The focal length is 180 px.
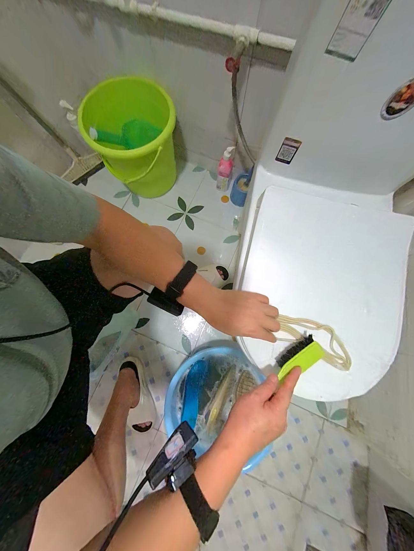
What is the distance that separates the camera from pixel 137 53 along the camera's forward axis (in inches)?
21.53

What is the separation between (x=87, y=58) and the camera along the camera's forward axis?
591 mm

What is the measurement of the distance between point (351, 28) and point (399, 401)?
90.6 cm

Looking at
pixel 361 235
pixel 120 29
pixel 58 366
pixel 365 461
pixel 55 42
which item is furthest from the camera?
pixel 365 461

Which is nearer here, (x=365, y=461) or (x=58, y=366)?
(x=58, y=366)

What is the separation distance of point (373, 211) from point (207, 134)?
0.688 m

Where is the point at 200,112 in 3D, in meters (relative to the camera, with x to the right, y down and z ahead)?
(-0.024, -0.609, 0.666)

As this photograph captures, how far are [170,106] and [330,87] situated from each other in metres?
0.525

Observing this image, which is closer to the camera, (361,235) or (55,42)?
(361,235)

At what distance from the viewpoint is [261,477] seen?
2.172ft

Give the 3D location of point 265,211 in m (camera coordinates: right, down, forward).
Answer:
(0.146, -0.159, 0.445)

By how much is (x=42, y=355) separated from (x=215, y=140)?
35.47 inches

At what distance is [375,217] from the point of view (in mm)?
388

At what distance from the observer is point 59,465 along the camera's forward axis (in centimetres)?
35.2

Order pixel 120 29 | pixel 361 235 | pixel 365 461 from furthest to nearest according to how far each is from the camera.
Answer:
pixel 365 461
pixel 120 29
pixel 361 235

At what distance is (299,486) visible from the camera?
0.650m

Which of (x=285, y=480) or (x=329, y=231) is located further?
(x=285, y=480)

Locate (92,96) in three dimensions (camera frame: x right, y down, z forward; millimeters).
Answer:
(-430, -672, 669)

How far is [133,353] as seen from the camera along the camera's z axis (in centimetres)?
71.5

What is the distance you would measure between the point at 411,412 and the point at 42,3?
1629 millimetres

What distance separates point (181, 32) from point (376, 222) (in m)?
0.686

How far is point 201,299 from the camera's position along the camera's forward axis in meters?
0.305

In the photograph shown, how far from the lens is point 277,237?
0.488m
